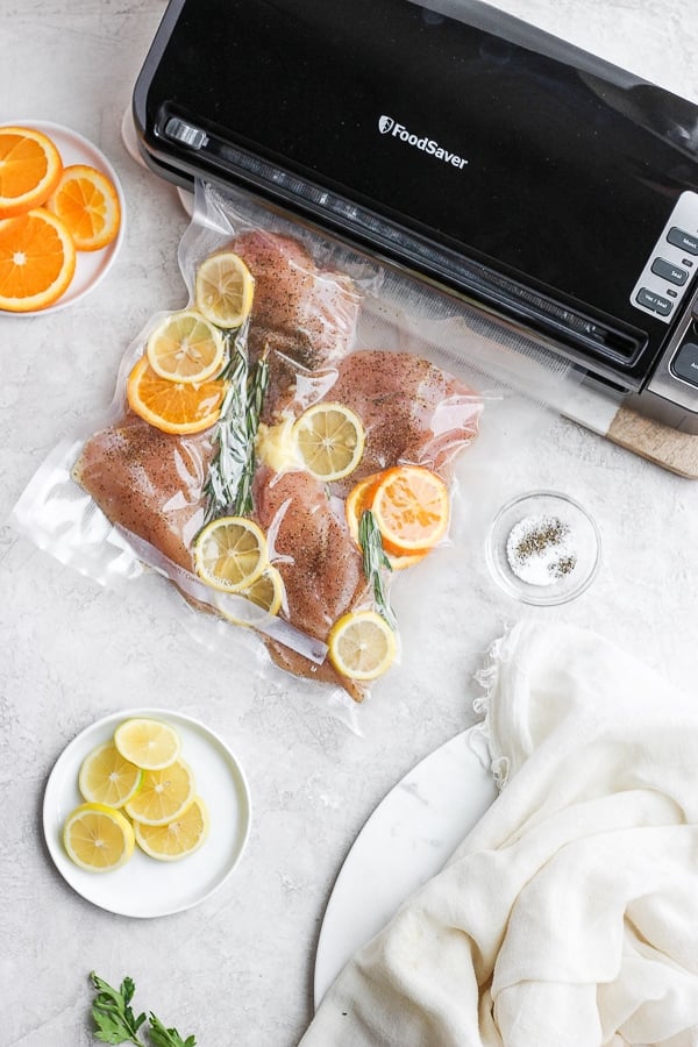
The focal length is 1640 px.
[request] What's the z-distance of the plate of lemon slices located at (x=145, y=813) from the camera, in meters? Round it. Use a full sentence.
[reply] The plate of lemon slices located at (x=145, y=813) has a depth from the camera of 1.19 m.
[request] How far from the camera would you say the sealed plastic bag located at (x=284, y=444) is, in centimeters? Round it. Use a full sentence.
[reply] From the lens, the sealed plastic bag located at (x=284, y=444) is about 120 cm away.
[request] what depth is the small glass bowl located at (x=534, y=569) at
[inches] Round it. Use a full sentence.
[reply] The camera is separated from the small glass bowl located at (x=534, y=569) by 48 in.
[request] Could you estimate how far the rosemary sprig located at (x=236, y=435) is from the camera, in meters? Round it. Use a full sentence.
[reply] In this image, the depth of the rosemary sprig located at (x=236, y=435) is roughly 1.20 m.
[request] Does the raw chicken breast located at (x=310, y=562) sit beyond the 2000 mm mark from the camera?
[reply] no
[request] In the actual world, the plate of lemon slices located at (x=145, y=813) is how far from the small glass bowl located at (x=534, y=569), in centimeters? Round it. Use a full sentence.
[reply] Taking depth into account, the plate of lemon slices located at (x=145, y=813) and the small glass bowl located at (x=534, y=569) are 34 cm apart.
